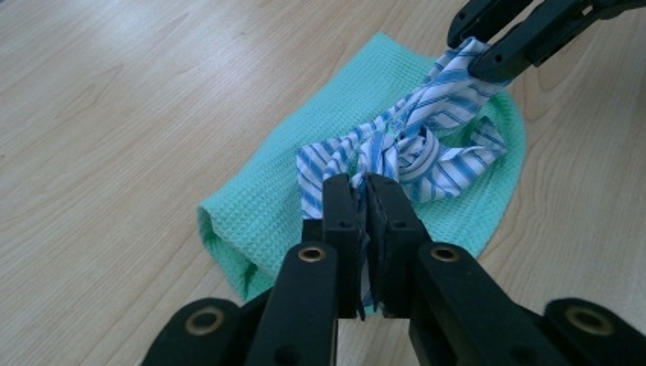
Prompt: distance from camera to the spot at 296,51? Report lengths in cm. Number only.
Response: 24.3

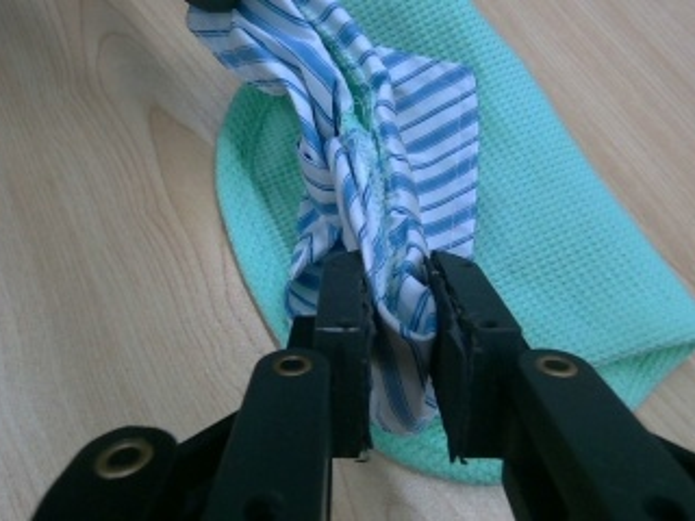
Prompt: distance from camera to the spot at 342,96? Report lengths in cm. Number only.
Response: 10.8

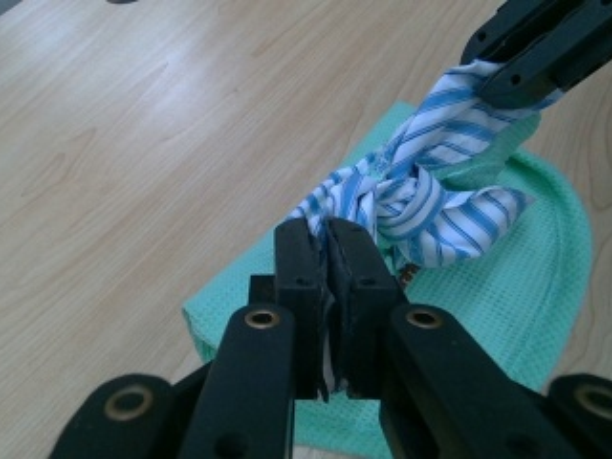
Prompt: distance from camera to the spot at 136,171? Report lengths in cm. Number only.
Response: 24.0

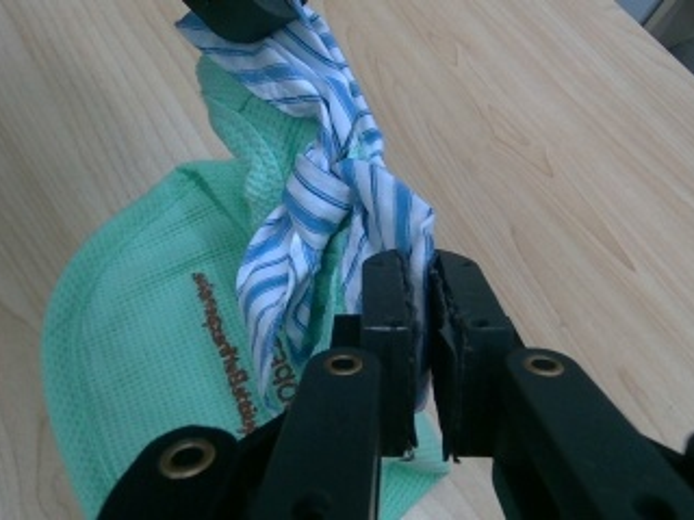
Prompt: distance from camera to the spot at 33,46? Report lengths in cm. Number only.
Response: 26.1

